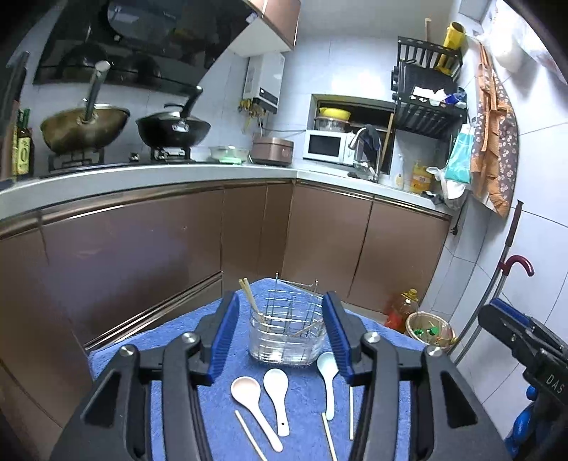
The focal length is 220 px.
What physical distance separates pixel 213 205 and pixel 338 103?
1.59 m

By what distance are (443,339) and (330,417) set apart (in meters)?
0.72

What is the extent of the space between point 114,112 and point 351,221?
1147 millimetres

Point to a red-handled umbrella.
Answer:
(519, 259)

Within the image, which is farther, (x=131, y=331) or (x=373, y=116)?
(x=373, y=116)

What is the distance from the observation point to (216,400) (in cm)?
28.2

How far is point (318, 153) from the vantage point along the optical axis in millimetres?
1621

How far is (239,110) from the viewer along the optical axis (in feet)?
4.56

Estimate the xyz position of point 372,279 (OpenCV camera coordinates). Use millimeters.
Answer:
(522, 235, 1150)

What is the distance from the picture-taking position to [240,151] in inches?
45.75

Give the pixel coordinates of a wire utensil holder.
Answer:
(288, 330)

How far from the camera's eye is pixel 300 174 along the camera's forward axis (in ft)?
3.89

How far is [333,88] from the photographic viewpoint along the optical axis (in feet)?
4.73

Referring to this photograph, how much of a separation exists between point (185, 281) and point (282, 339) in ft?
1.35

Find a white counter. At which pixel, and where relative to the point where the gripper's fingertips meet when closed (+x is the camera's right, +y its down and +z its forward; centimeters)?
[107,177], offset (-34.6, -15.6, 18.8)

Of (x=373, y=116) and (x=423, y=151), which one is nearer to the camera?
(x=423, y=151)

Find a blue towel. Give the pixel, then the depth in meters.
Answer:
(177, 322), 0.446 meters

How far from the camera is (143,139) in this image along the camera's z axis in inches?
26.14

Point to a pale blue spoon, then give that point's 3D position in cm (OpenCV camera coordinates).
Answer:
[328,376], at (9.4, 26.9, 35.7)

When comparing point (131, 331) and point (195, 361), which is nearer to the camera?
point (195, 361)

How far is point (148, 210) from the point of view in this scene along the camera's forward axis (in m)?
0.45

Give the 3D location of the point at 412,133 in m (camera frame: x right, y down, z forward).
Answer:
(0.981, -0.785, 1.265)

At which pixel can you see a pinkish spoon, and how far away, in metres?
(249, 394), 0.298 metres
